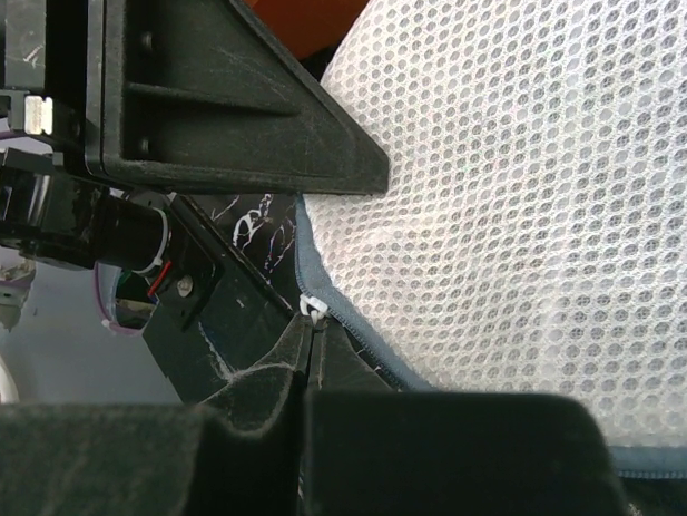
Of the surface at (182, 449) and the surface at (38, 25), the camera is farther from the surface at (38, 25).
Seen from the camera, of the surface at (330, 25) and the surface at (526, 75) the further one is the surface at (330, 25).
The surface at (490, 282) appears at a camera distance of 0.130 m.
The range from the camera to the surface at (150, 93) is 0.132 m.
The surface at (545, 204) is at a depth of 0.131 m.
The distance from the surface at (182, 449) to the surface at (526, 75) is 0.137 m.
